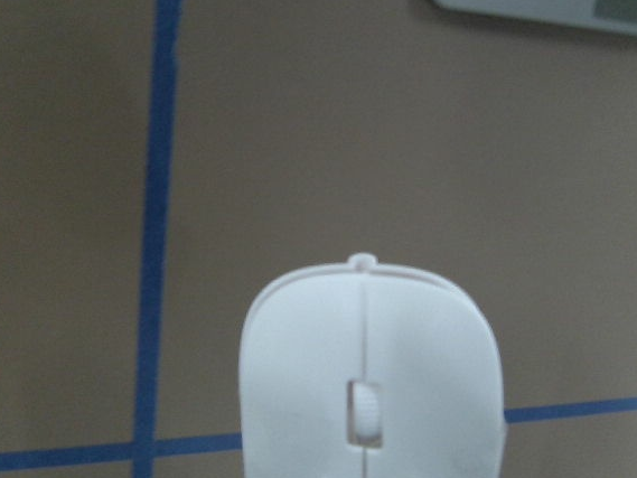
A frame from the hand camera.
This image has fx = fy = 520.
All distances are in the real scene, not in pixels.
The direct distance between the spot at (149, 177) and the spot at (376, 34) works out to 11.6 cm.
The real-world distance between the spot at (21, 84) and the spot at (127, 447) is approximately 17.2 cm.
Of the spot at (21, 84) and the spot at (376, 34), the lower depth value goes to the spot at (21, 84).
